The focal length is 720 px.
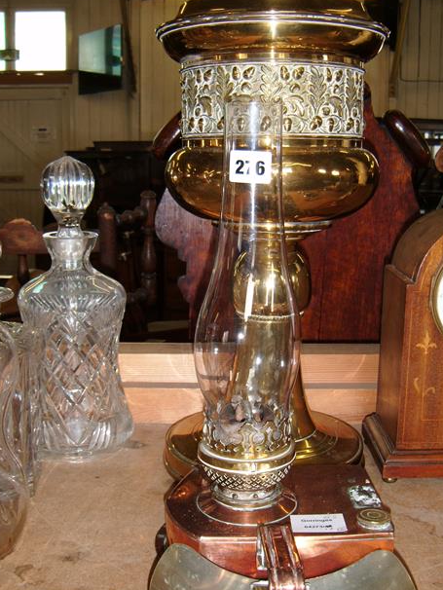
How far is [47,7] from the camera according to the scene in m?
6.96

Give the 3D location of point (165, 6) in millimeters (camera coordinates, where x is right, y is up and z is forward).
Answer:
(-515, 2635, 6693)

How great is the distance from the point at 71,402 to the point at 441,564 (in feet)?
1.49

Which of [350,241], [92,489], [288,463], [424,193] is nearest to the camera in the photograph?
[288,463]

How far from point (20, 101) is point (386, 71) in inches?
139

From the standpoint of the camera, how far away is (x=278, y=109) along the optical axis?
612mm

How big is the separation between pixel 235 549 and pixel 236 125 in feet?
1.15

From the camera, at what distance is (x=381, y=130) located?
166 cm

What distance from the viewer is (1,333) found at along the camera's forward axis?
710 mm

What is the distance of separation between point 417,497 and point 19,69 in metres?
7.23

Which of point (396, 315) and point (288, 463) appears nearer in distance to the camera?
point (288, 463)

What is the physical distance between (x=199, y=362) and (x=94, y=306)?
24 cm

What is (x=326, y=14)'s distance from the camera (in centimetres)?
68

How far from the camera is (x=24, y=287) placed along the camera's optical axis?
0.87 meters

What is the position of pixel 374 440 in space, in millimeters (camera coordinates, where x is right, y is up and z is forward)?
(184, -176, 863)

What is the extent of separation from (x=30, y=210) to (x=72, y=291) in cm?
662

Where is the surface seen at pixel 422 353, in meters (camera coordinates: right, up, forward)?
(0.22, -0.06, 0.79)

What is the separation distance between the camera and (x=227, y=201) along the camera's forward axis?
65 centimetres

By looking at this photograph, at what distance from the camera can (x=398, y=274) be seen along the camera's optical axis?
2.73ft

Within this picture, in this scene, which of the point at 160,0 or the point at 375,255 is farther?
the point at 160,0

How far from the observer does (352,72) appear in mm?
733

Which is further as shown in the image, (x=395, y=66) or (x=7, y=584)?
(x=395, y=66)

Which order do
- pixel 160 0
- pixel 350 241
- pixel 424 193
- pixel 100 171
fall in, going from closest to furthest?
pixel 350 241 < pixel 424 193 < pixel 100 171 < pixel 160 0
